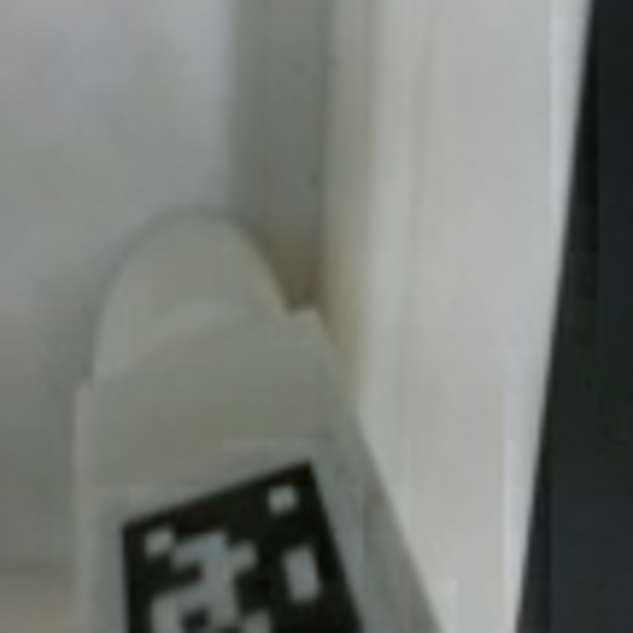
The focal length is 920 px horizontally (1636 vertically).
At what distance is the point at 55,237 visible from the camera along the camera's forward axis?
0.139 metres

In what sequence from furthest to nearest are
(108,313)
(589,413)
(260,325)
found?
(589,413) → (108,313) → (260,325)

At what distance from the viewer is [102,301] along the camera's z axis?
14.2 cm

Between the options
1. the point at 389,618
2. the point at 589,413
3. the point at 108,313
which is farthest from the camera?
the point at 589,413

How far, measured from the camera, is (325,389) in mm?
103

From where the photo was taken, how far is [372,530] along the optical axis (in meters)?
0.086

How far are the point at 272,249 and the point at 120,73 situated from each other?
0.028m

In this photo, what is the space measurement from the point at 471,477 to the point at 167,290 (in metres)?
0.045

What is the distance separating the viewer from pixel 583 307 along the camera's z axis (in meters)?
0.162

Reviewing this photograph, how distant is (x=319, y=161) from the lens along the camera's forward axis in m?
0.146

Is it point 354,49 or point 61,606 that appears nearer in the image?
point 354,49

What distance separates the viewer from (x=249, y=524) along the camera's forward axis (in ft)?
0.292

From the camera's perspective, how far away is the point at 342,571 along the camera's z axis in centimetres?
8.3

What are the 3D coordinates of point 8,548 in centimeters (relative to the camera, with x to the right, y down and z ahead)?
(-5.0, 2.1, 14.6)

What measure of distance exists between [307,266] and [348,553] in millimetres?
66

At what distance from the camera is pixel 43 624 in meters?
0.141

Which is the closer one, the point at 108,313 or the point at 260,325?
the point at 260,325

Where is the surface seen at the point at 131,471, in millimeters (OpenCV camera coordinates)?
(-20, 9, 97)

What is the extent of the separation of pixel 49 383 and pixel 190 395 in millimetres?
46

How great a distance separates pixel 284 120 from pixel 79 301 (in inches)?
1.40

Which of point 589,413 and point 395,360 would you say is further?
point 589,413

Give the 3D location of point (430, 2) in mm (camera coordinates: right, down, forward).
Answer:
(14, -22, 117)

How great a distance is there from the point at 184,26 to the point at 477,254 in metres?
0.047
